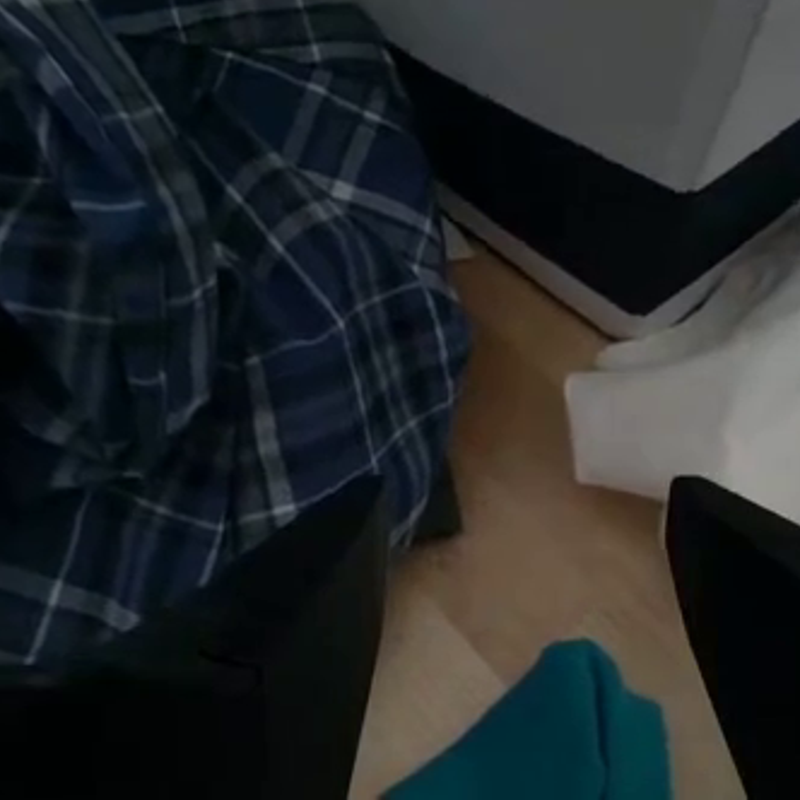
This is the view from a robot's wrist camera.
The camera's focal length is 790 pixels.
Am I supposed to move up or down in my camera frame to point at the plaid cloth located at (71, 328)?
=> up
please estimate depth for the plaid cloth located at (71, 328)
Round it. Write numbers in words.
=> fifteen centimetres
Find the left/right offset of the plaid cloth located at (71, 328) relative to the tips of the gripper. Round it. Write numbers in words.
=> eight centimetres left
